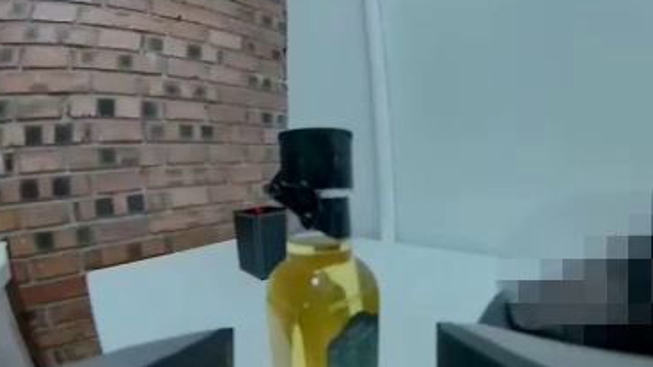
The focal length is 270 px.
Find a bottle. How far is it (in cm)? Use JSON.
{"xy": [323, 298], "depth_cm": 9.7}
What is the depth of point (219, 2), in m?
0.67
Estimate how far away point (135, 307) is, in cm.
32.9
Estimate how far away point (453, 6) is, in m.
0.50
